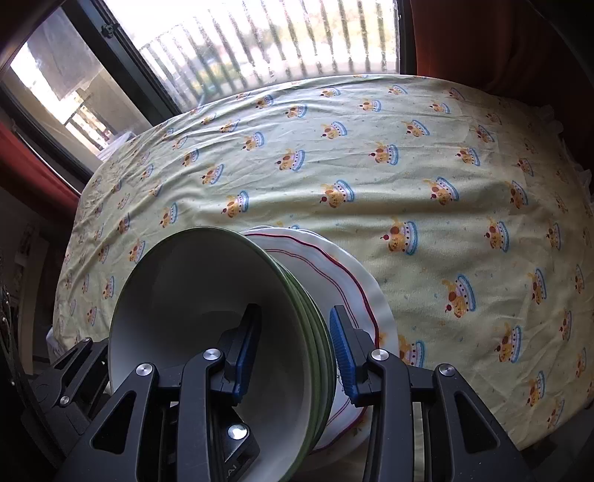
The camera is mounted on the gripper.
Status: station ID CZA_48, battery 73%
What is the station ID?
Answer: The station ID is CZA_48.
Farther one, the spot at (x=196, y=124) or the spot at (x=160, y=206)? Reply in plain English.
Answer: From the camera's viewpoint, the farther of the spot at (x=196, y=124) and the spot at (x=160, y=206) is the spot at (x=196, y=124).
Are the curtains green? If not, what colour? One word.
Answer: Red
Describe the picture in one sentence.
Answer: A black robotic gripper is at a stack of bowls and a plate on a cloth-covered surface beside a bright window.
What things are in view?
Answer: There are stacked bowls, a plate with red lines, a printed cloth, black gripper fingers, red curtains and a window with a railing outside.
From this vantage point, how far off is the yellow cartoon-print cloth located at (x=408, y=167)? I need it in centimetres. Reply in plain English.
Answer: From the viewpoint of this photo, the yellow cartoon-print cloth located at (x=408, y=167) is 22.4cm away.
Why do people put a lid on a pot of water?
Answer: A lid traps heat, so the water boils faster.
